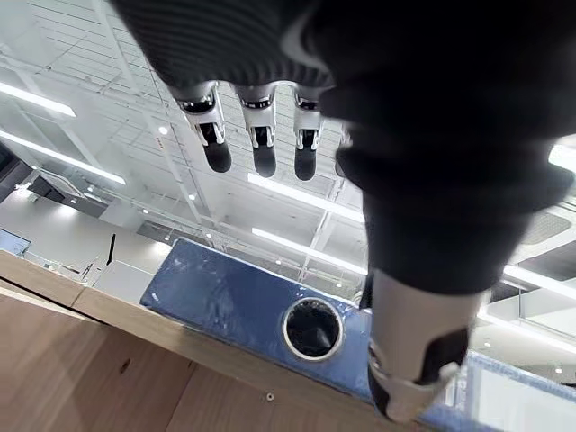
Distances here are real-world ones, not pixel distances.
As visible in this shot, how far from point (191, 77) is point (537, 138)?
67 mm

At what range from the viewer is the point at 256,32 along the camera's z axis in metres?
0.048

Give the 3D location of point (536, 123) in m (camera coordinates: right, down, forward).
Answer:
(0.032, -0.013, 0.037)

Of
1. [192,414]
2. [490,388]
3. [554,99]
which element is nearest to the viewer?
[554,99]

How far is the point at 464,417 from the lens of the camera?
0.159 m

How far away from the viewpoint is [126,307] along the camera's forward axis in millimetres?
182

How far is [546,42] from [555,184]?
2.1 centimetres

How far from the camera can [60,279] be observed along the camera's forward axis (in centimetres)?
18.6

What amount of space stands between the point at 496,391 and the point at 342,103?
20.5cm

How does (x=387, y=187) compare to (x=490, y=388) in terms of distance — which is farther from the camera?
(x=490, y=388)

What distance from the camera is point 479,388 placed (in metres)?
0.166

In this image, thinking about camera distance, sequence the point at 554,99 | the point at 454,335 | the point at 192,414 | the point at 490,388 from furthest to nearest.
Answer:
1. the point at 192,414
2. the point at 490,388
3. the point at 454,335
4. the point at 554,99

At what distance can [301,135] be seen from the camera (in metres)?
0.165

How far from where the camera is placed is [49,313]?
5.52 inches

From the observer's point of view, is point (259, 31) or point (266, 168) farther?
point (266, 168)

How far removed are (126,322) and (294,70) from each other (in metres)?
0.189

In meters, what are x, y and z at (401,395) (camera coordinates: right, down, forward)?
(0.026, 0.042, 0.067)

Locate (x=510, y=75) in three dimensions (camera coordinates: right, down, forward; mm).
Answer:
(27, -19, 35)

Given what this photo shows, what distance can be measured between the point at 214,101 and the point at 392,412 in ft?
0.414

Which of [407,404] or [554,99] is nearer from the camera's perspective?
[554,99]

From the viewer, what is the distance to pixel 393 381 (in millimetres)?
66

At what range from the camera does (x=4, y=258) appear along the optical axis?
0.188 m
